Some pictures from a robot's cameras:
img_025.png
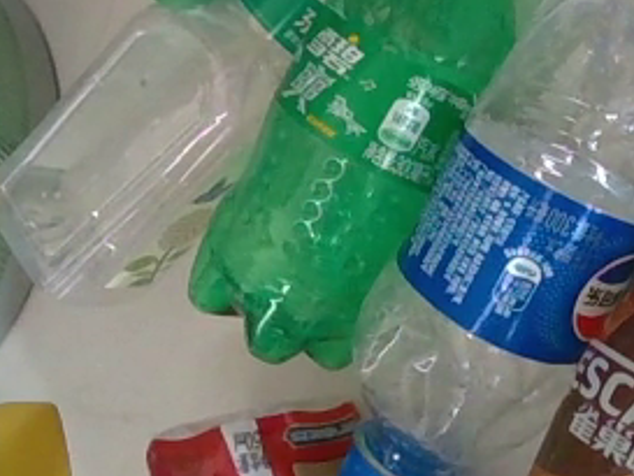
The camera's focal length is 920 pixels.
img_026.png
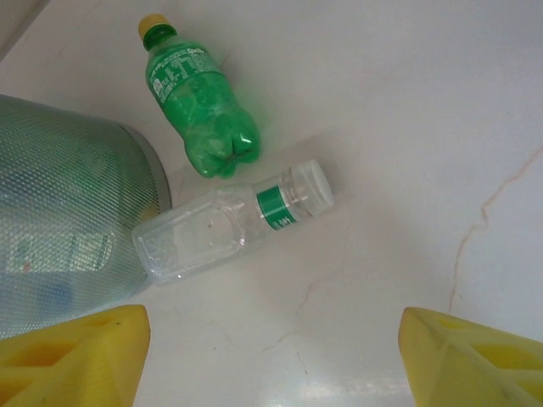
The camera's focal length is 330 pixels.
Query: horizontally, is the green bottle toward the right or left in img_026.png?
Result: left
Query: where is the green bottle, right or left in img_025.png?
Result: right
